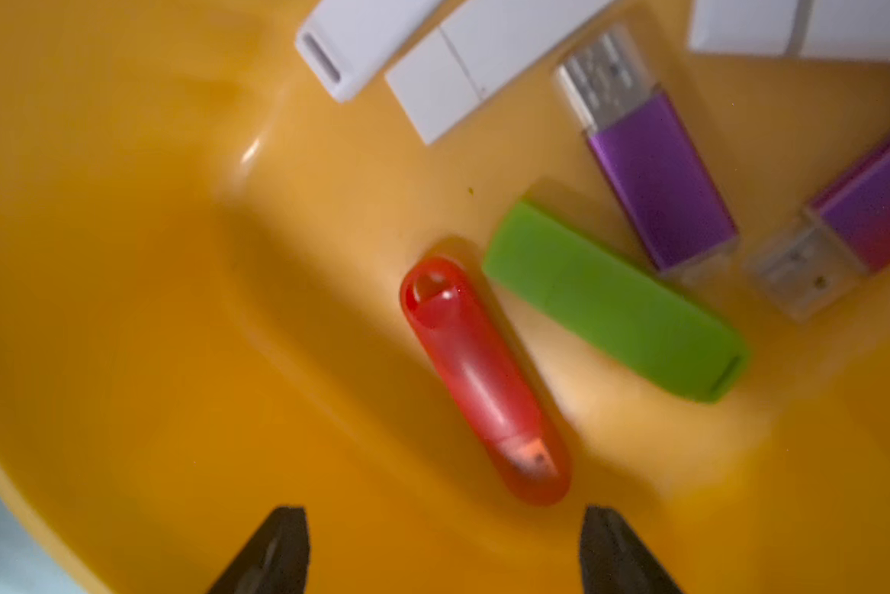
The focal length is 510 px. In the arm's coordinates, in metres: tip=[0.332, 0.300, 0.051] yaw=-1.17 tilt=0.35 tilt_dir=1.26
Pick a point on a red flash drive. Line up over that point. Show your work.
Red flash drive: at (481, 376)
Going straight down, the gripper lands at: (469, 426)
Gap right in the picture ~ 0.004 m
Gap up in the picture ~ 0.014 m
Picture right, in the arm's axes = (cos(yaw), sin(yaw)) = (cos(-1.17), sin(-1.17)) = (0.390, -0.921)
Picture up, in the arm's axes = (-sin(yaw), cos(yaw)) = (0.921, 0.390)
Move = gap right * picture right + gap up * picture up = 0.004 * (0.390, -0.921) + 0.014 * (0.921, 0.390) = (0.014, 0.002) m
New position = tip + move = (0.332, 0.300) + (0.014, 0.002) = (0.346, 0.302) m
Distance to move = sqrt(0.014**2 + 0.002**2) = 0.014 m
Lined up before moving (within 0.02 m)? 0.014 < 0.02, so yes
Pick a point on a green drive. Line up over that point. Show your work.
Green drive: at (618, 304)
Going straight down, the gripper lands at: (469, 426)
Gap right in the picture ~ 0.033 m
Gap up in the picture ~ 0.034 m
Picture right, in the arm's axes = (cos(yaw), sin(yaw)) = (cos(-1.17), sin(-1.17)) = (0.390, -0.921)
Picture up, in the arm's axes = (-sin(yaw), cos(yaw)) = (0.921, 0.390)
Move = gap right * picture right + gap up * picture up = 0.033 * (0.390, -0.921) + 0.034 * (0.921, 0.390) = (0.044, -0.017) m
New position = tip + move = (0.332, 0.300) + (0.044, -0.017) = (0.376, 0.283) m
Distance to move = sqrt(0.044**2 + (-0.017)**2) = 0.047 m
Lined up before moving (within 0.02 m)? 0.047 >= 0.02, so no
